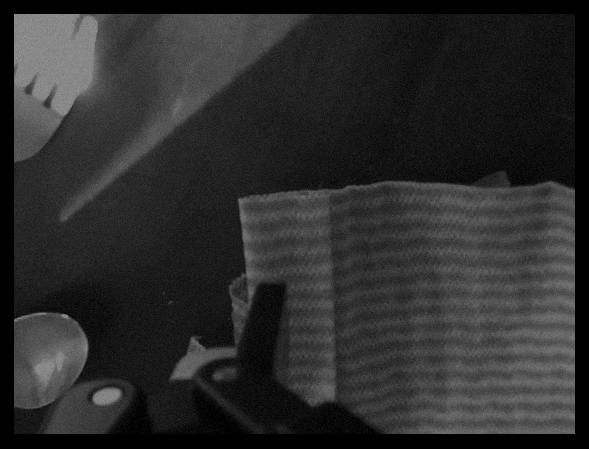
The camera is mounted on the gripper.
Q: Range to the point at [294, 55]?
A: about 21.6 centimetres
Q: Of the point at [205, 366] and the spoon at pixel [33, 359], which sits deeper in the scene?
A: the spoon at pixel [33, 359]
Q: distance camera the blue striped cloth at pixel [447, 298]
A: about 22.6 centimetres
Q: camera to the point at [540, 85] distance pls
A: about 21.2 centimetres
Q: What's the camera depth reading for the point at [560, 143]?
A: about 21.7 centimetres
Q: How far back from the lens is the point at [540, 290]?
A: about 21.9 centimetres
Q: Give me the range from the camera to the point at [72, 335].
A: about 23.4 centimetres
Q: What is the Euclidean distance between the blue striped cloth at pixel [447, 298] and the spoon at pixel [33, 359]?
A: about 14.8 centimetres
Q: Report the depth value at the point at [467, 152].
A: about 22.0 centimetres
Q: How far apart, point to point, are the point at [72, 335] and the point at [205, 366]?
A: about 13.2 centimetres
